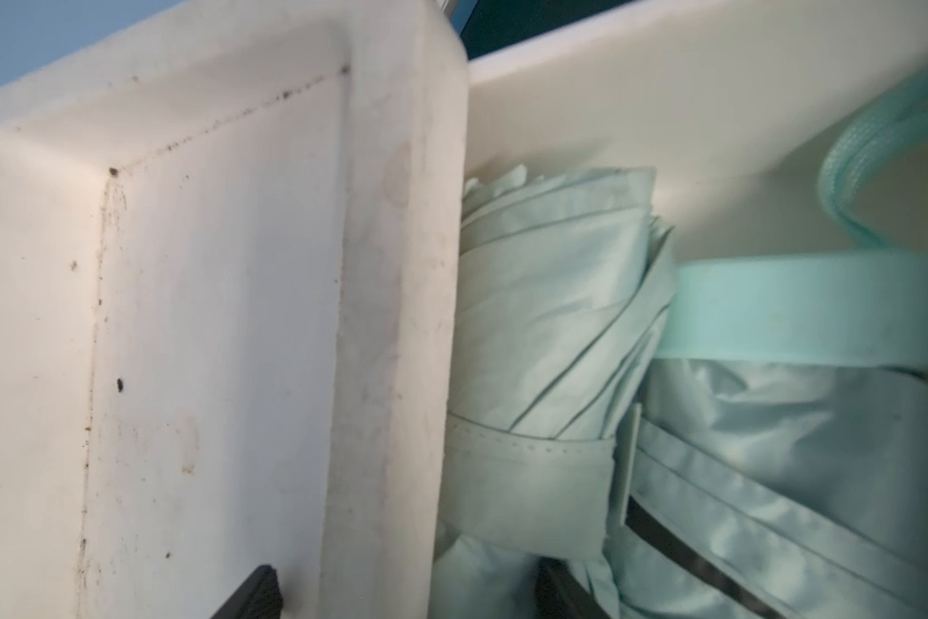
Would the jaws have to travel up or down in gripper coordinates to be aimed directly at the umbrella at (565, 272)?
up
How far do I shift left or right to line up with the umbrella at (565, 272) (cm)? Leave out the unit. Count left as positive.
-3.5
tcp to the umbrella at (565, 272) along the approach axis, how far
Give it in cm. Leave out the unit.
2.0
